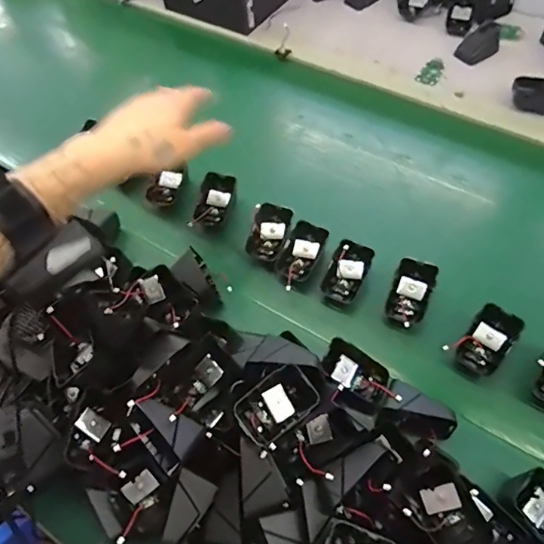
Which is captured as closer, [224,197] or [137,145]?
[137,145]

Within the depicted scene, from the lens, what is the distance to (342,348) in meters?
0.450

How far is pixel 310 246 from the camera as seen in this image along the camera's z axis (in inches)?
20.84

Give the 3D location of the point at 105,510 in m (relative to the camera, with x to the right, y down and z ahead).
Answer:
(-0.147, 0.211, 0.387)

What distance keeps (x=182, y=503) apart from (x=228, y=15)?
0.744 meters

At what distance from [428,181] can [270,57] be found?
14.16 inches

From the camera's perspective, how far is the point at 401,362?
0.474m

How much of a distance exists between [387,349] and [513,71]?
1.678ft

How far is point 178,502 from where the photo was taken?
376 mm

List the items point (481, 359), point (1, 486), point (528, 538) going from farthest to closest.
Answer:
point (481, 359) > point (1, 486) > point (528, 538)

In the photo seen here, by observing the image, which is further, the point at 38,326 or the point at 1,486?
the point at 38,326

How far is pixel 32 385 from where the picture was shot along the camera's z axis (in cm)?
45.7

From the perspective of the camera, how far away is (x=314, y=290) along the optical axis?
532 millimetres

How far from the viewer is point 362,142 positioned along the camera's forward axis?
651mm

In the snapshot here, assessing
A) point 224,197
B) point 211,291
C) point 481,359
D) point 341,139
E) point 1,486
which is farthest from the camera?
point 341,139

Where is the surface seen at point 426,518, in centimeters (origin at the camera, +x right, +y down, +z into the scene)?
(12.4, 19.8, 34.5)

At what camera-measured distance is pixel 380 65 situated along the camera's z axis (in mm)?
726

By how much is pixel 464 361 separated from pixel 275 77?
0.566 meters

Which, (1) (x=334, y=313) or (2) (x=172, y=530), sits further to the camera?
(1) (x=334, y=313)

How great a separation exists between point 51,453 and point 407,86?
0.673 metres

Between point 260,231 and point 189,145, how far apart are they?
15.8 centimetres

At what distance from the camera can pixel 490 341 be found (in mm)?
454

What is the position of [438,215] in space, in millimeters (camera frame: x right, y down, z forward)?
(214, -72, 569)
